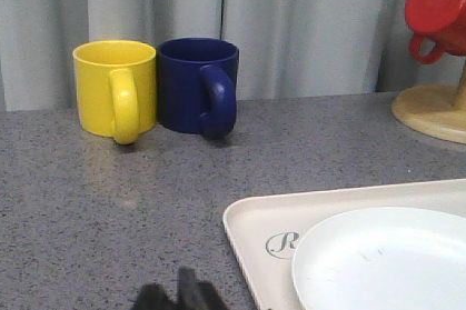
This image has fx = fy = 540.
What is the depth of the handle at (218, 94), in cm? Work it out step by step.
Physical size: about 7.0 cm
Edges: (217, 137), (219, 67)
Size in pixels = sqrt((219 - 217)^2 + (137 - 67)^2) = 70 px
Distance = focal length * physical size / size in pixels = 540 * 7.0 / 70 = 54.0 cm
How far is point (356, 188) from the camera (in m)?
0.471
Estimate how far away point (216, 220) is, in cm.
44.8
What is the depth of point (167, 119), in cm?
59.9
